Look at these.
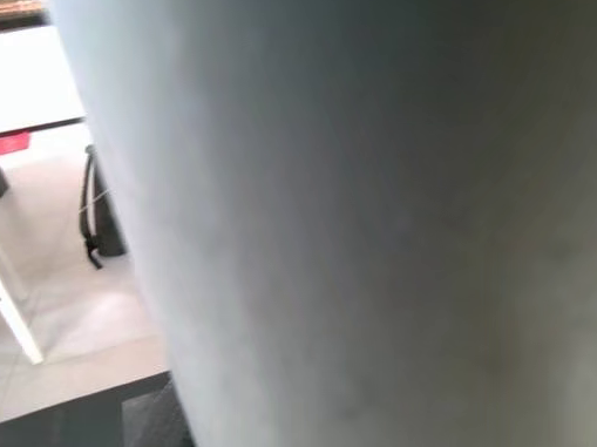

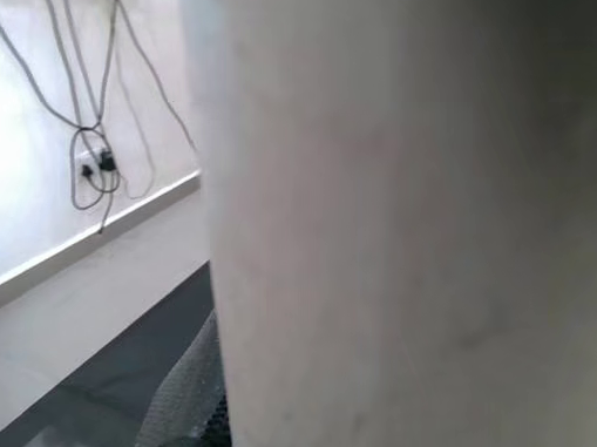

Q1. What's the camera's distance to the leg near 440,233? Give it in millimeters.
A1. 46

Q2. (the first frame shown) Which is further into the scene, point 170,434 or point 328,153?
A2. point 170,434

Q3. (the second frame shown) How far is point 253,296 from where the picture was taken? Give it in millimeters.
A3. 56

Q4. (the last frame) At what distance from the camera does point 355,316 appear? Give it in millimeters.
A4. 50

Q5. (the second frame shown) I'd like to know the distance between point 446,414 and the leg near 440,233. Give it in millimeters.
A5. 22

